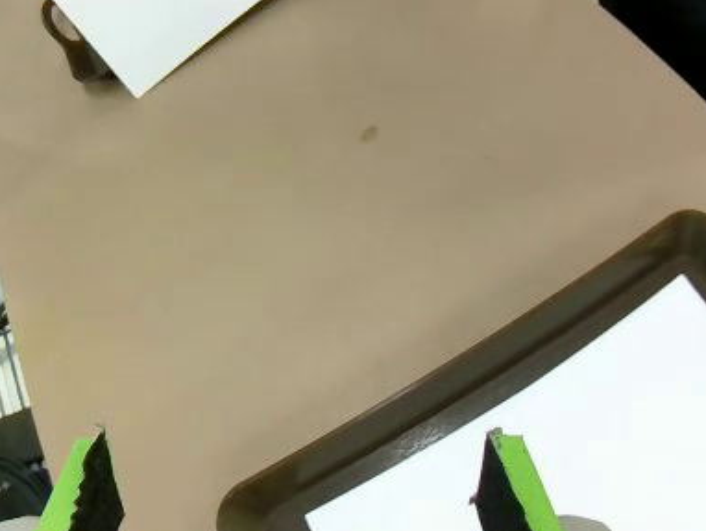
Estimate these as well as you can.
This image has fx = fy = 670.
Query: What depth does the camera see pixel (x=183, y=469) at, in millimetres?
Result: 452 millimeters.
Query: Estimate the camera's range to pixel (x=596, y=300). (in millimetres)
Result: 423 millimeters.
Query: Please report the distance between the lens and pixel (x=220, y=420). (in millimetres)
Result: 462 millimeters.
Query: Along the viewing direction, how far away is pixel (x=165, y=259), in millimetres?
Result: 529 millimeters.
